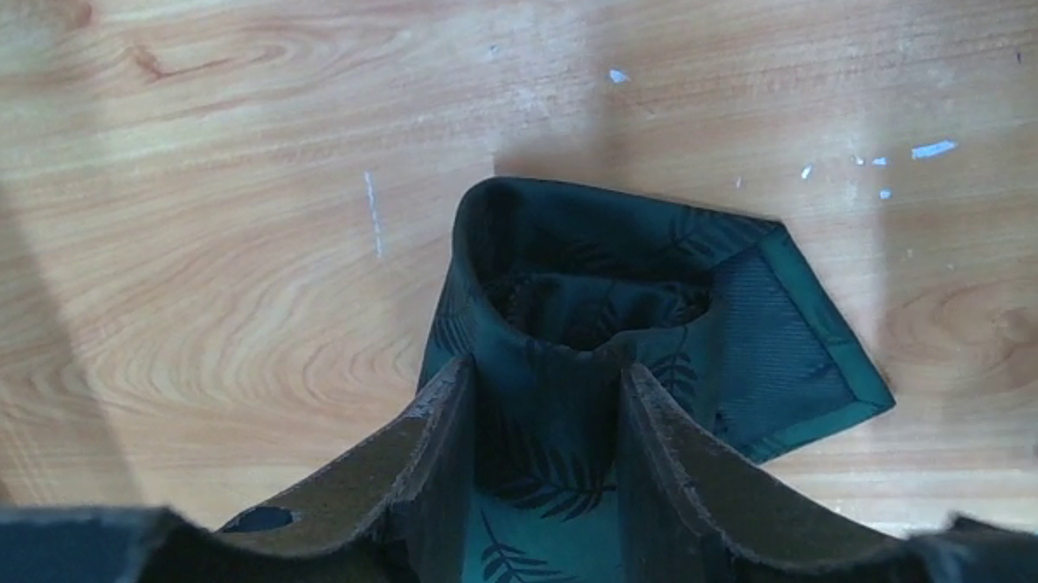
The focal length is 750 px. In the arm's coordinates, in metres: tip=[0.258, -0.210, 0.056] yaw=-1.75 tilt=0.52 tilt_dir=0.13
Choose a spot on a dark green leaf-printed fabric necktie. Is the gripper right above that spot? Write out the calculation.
Dark green leaf-printed fabric necktie: pixel (602, 277)
Going straight down, the gripper lands at: (546, 376)
Error right in the picture ≈ 0.008 m
Error up in the picture ≈ 0.008 m
Picture right, in the arm's axes = (cos(yaw), sin(yaw)) = (cos(-1.75), sin(-1.75)) = (-0.178, -0.984)
Picture up, in the arm's axes = (-sin(yaw), cos(yaw)) = (0.984, -0.178)
Move = error right × picture right + error up × picture up = 0.008 × (-0.178, -0.984) + 0.008 × (0.984, -0.178) = (0.006, -0.009) m
Goal = tip + move = (0.258, -0.210) + (0.006, -0.009) = (0.264, -0.219) m
Distance to move = √(0.006² + (-0.009)²) = 0.011 m
Lined up (within 0.02 m)? 0.011 < 0.02, so yes
